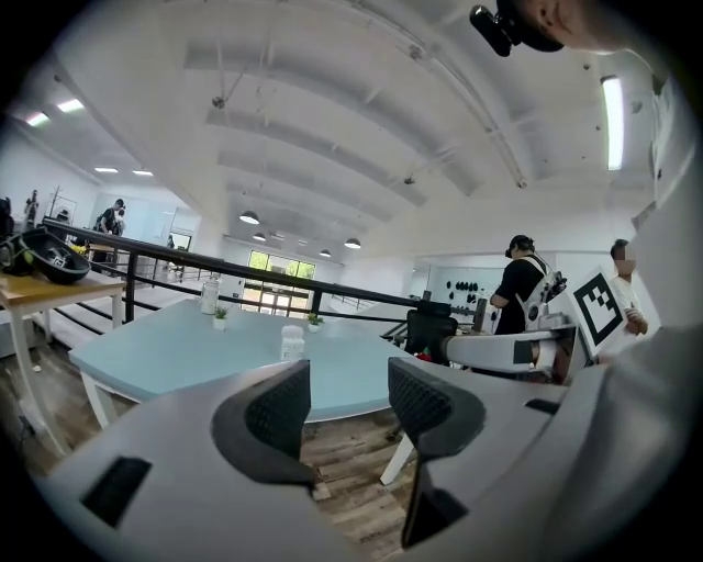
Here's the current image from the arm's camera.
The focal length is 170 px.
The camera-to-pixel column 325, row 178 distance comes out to 4.03m.
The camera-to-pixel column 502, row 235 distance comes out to 2.48m.
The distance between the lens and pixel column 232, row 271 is 0.95m.
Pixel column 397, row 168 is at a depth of 3.24m.
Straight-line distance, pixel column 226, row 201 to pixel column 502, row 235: 7.89m.
